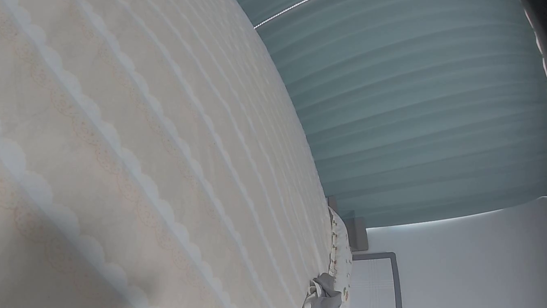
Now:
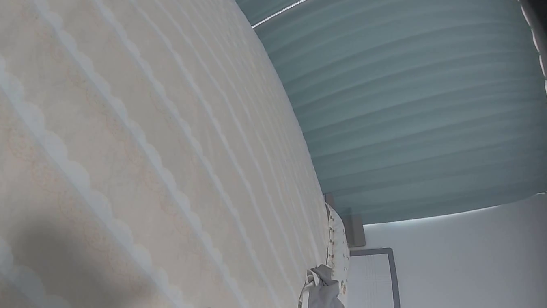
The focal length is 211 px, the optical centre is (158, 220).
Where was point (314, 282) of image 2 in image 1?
[316, 293]
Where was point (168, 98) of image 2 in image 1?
[166, 117]
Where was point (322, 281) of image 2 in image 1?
[325, 292]
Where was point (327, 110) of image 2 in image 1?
[331, 112]
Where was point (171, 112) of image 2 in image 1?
[170, 133]
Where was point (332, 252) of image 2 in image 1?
[335, 258]
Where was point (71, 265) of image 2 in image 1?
out of view
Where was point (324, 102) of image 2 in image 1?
[328, 104]
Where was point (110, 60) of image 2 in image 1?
[100, 78]
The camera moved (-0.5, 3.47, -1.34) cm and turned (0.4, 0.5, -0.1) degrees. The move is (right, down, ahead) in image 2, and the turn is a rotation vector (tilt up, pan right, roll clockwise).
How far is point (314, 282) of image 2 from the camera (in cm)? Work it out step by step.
Same point in image 1: (316, 293)
Lens distortion: too large to triangulate
Depth by eye: about 56.8 cm
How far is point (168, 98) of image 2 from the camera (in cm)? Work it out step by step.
Same point in image 1: (166, 117)
Lens distortion: too large to triangulate
Depth by eye: about 23.0 cm
